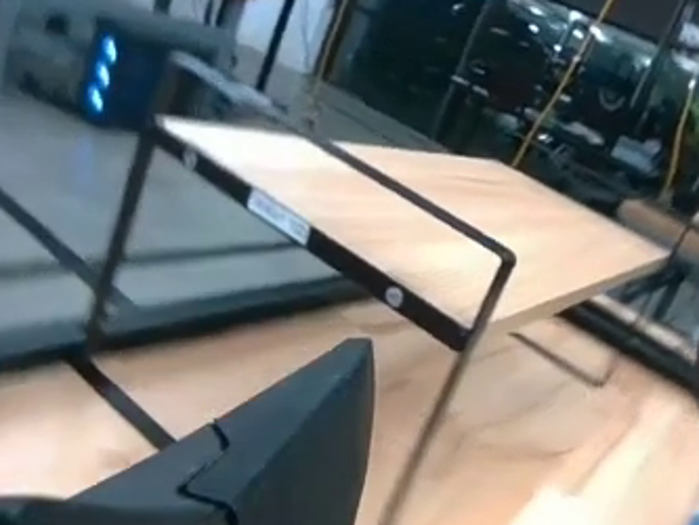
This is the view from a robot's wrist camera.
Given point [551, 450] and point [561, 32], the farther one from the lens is point [561, 32].
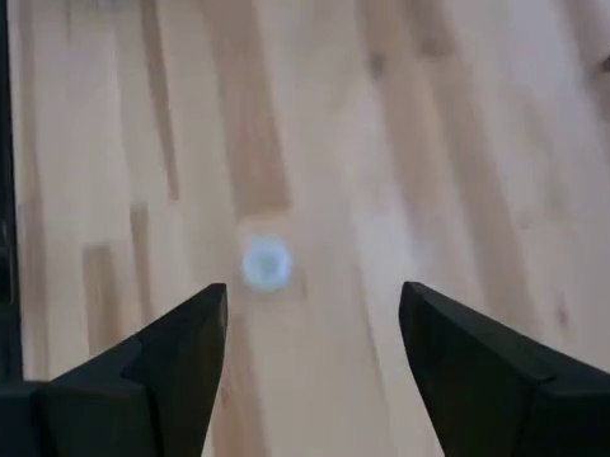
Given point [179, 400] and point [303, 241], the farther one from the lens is point [303, 241].
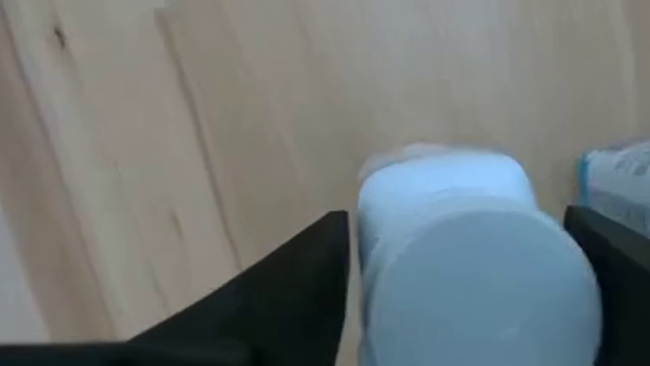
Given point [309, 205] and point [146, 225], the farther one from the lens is point [146, 225].
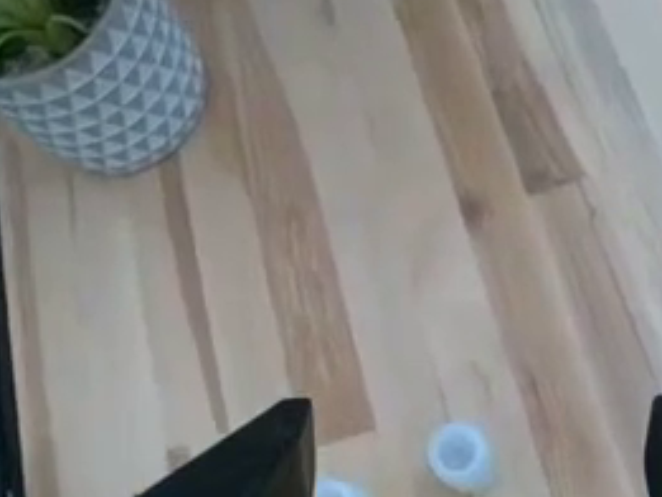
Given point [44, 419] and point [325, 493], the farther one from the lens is point [44, 419].
